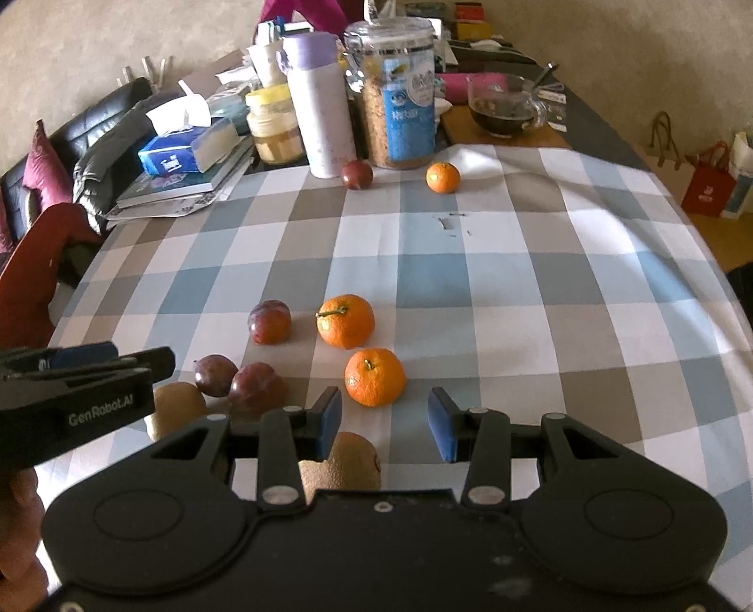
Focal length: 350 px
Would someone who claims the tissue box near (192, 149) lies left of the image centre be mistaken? no
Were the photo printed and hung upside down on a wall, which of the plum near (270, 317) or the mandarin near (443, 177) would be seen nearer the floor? the mandarin
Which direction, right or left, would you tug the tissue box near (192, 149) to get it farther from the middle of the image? left
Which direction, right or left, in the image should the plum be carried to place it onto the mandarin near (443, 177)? right
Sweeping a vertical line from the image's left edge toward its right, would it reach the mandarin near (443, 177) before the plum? no
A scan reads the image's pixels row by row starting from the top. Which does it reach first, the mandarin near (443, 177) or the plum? the mandarin
